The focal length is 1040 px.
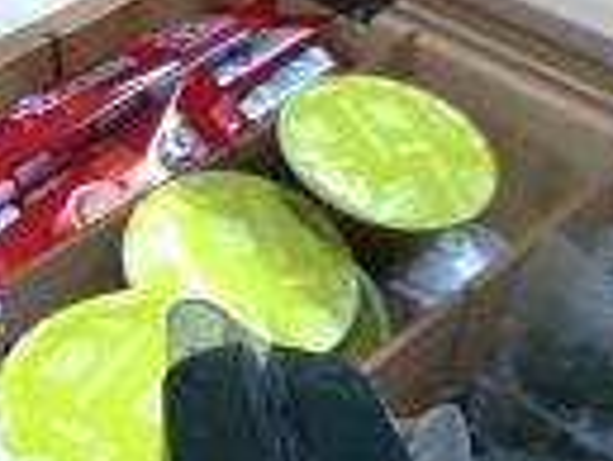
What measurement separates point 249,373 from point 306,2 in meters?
0.22

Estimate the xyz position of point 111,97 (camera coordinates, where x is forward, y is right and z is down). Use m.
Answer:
(0.255, -0.048, -0.032)

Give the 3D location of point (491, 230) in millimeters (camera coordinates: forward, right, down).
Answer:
(288, 48, 1)

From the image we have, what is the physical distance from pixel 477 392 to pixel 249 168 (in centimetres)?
7.6

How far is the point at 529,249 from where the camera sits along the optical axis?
0.23 m

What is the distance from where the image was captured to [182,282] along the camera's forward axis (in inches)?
8.63

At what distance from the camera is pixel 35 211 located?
0.23 meters

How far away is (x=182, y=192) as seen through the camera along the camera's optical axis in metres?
0.24

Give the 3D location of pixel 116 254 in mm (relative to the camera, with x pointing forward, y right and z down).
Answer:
(231, -43, 5)

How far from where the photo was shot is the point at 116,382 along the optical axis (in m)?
0.18

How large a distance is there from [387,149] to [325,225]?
2.5cm

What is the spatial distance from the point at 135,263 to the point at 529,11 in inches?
4.43

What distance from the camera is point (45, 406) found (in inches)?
7.15

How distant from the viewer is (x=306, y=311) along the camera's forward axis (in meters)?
0.23

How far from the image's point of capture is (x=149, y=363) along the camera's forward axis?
18.8 cm

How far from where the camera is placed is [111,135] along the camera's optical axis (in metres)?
0.25
